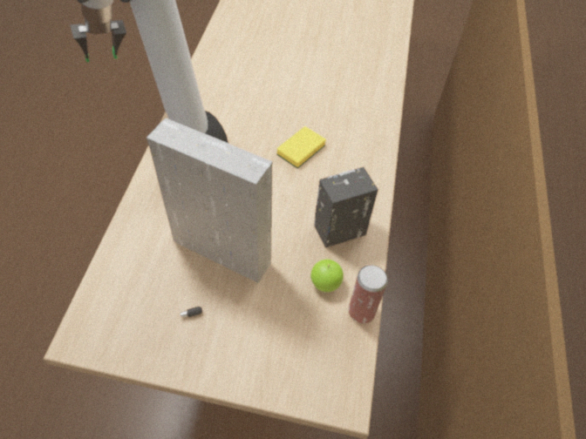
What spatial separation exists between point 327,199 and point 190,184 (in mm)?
268

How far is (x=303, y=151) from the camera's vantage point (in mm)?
1236

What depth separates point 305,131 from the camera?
127.8cm

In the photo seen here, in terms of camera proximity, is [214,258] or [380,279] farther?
[214,258]

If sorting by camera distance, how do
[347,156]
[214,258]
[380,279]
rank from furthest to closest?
[347,156] → [214,258] → [380,279]

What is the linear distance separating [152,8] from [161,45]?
0.069 metres

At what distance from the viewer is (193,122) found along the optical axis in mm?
1072

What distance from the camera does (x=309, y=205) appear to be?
1.172m

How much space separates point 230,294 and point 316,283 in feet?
0.560

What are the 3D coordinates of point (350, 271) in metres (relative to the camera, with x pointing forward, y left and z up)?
(1.076, -0.116, -0.106)

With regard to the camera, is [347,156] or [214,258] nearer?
[214,258]

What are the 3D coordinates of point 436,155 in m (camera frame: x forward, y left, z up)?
(2.344, -0.627, 0.281)

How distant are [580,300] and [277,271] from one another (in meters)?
1.488

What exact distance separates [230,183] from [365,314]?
0.359 m

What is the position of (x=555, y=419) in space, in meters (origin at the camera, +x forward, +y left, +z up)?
(0.825, -0.399, -0.304)

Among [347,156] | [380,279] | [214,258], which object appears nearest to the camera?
[380,279]

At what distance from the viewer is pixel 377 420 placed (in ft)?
5.713

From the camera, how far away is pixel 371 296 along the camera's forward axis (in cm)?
91.7

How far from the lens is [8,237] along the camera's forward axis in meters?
2.099

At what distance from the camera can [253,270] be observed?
1.019m

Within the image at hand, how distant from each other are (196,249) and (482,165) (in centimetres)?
89.5

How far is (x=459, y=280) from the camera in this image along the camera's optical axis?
1548mm
